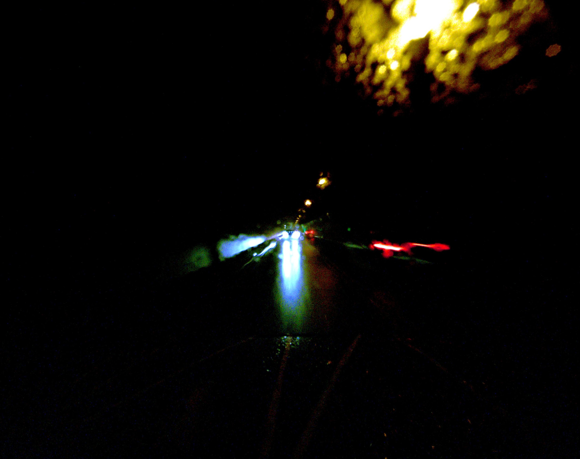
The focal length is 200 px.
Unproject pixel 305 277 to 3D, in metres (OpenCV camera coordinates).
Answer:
(0.52, 1.62, 7.30)

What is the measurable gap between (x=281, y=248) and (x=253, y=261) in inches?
282

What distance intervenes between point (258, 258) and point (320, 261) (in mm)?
3949

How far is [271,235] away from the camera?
34.3 meters

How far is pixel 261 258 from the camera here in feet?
41.3

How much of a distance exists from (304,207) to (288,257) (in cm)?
1893

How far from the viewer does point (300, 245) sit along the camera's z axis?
21308 millimetres

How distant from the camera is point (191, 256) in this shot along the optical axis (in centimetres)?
693

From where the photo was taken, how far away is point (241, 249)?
1341 centimetres

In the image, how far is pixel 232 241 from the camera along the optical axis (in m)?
12.1

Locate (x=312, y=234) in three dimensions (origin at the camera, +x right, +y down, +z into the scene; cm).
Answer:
(388, 57, 3698)

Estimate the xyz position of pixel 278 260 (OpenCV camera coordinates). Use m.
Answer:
(-0.71, 1.58, 11.29)

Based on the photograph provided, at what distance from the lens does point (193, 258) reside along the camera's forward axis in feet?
23.4

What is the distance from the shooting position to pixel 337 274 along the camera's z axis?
24.1 feet

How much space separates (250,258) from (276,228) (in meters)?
33.6

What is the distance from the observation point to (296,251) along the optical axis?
52.2 feet
